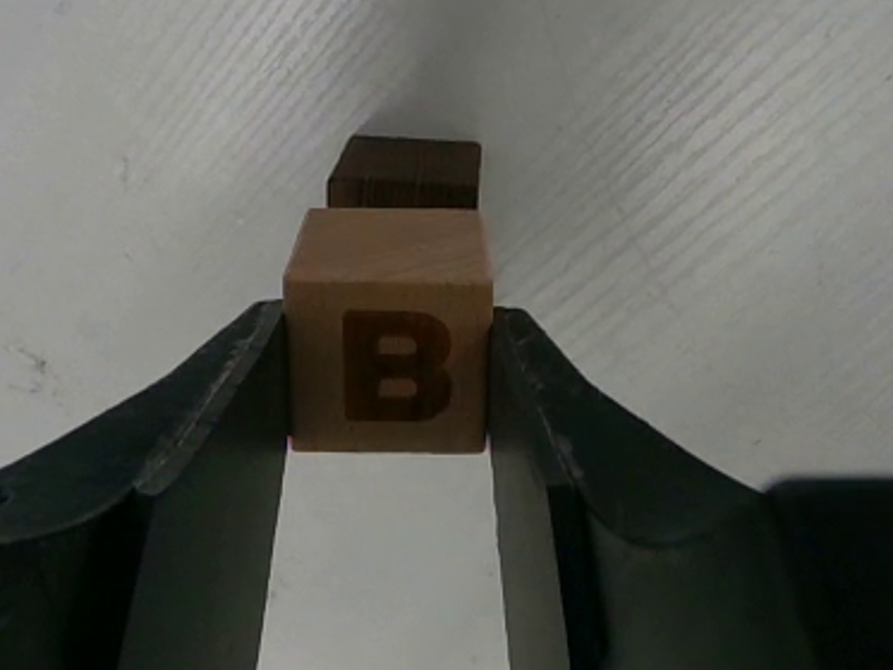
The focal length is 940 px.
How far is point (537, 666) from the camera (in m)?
0.085
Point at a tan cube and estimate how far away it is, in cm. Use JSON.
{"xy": [389, 345], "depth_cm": 13.6}
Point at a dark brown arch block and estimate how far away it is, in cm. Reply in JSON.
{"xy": [405, 168], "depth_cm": 18.7}
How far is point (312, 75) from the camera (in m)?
0.205
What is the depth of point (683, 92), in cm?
20.0
